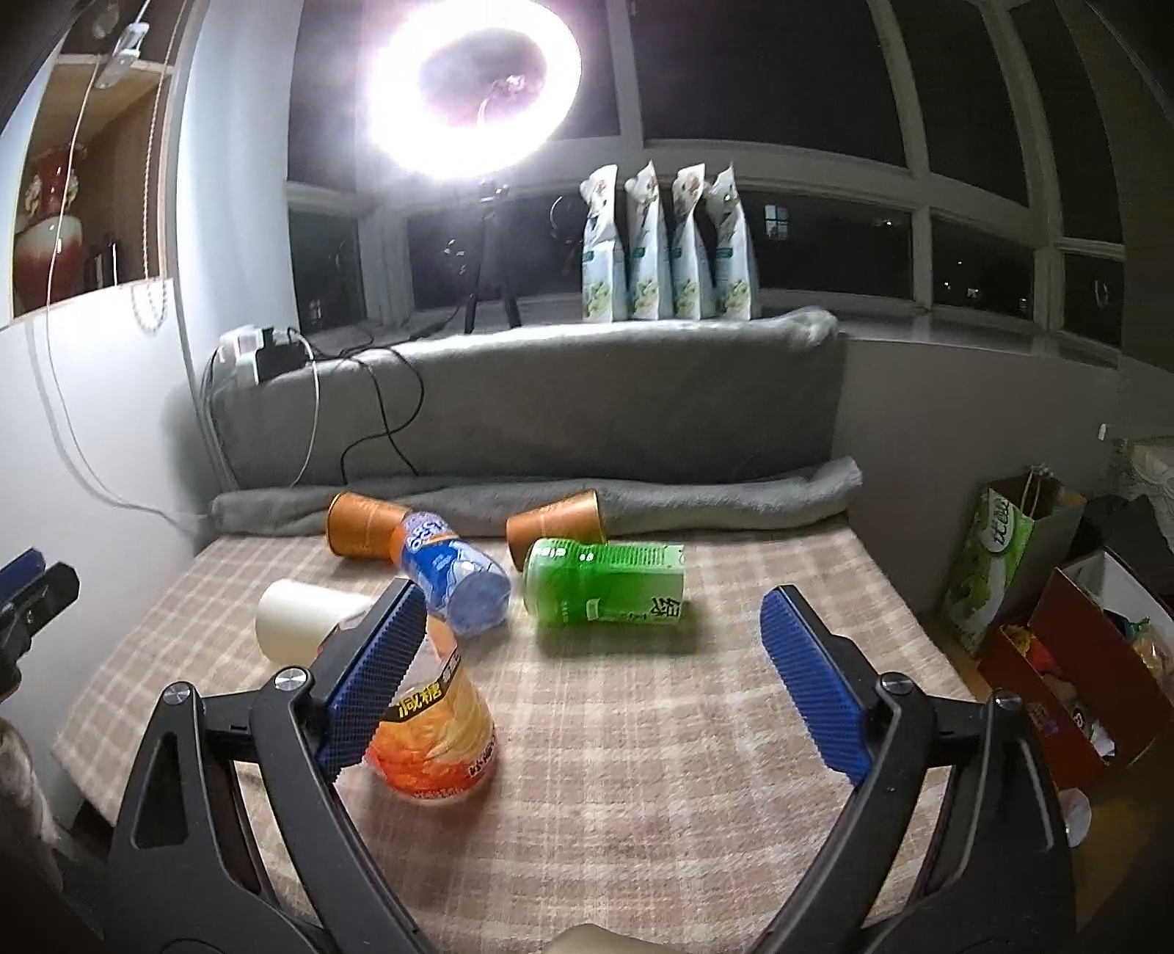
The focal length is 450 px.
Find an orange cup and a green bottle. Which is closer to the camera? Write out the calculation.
Orange cup: pixel (572, 518), depth ≈ 38.4 cm
Green bottle: pixel (572, 581), depth ≈ 31.9 cm
Depths: 31.9 < 38.4
Closer to the camera: green bottle
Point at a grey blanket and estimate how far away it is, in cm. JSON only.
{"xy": [797, 498], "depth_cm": 41.9}
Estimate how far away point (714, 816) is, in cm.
18.3
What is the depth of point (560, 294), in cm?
121.0
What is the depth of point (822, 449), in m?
0.47
